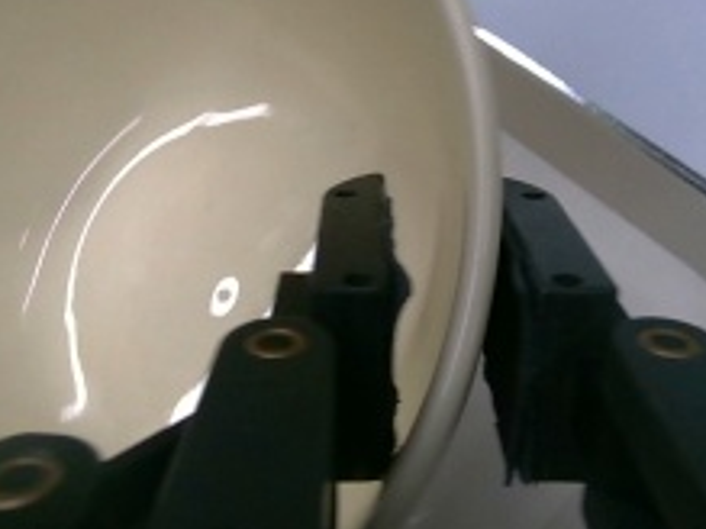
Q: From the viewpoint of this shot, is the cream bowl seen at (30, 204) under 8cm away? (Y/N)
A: N
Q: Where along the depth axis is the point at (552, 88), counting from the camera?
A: About 11.9cm
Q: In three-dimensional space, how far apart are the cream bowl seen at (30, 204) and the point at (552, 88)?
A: About 10.8cm
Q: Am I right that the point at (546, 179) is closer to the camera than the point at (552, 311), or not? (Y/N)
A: N
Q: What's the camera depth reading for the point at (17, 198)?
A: About 14.8cm
